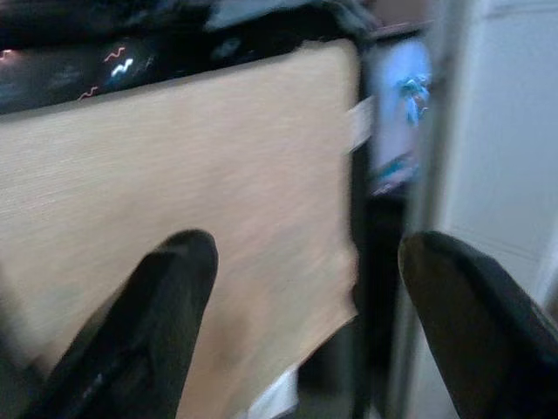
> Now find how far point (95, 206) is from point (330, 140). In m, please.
Approximately 0.198 metres.
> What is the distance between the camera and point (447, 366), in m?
Approximately 0.080 metres.
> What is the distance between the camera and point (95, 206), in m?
Approximately 0.200 metres.
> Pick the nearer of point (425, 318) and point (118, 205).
Point (425, 318).
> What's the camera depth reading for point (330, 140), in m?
Approximately 0.317 metres.
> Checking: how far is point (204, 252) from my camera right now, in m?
Approximately 0.092 metres.
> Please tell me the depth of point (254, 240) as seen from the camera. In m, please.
Approximately 0.284 metres.
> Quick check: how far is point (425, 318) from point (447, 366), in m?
Approximately 0.013 metres.
